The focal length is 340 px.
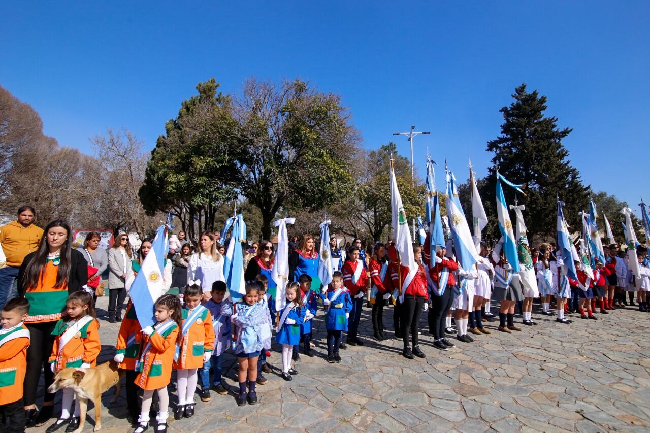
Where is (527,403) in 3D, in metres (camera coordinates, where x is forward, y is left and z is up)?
(4.00, -2.37, -2.19)

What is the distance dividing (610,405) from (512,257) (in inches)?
136

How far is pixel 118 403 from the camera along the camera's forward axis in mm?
3857

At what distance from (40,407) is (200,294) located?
6.57 feet

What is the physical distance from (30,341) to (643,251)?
14.5 metres

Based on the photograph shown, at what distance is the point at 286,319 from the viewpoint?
463cm

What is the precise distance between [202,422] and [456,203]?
533 cm

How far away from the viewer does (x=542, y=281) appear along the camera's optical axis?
856 cm

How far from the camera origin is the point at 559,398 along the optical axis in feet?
13.6

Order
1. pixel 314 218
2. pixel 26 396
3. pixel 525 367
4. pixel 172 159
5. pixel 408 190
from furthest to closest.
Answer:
pixel 314 218 → pixel 408 190 → pixel 172 159 → pixel 525 367 → pixel 26 396

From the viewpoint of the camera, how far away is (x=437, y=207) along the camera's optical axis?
238 inches

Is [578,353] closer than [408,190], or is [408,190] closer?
[578,353]

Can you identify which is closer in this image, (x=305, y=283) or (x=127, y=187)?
(x=305, y=283)

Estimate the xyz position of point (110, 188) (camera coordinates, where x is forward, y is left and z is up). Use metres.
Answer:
(28.83, 18.00, 2.35)

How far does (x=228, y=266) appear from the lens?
15.2 feet

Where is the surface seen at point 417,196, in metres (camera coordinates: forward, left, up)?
(25.84, -6.99, 1.53)

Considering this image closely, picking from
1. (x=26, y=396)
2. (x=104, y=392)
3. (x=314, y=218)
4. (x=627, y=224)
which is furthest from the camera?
(x=314, y=218)

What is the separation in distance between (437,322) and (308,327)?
242 centimetres

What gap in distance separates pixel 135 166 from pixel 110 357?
86.6 feet

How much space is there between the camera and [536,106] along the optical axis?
106 ft

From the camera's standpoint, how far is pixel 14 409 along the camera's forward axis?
3.01m

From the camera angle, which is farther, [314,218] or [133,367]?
[314,218]

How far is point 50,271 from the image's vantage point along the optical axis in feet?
11.3
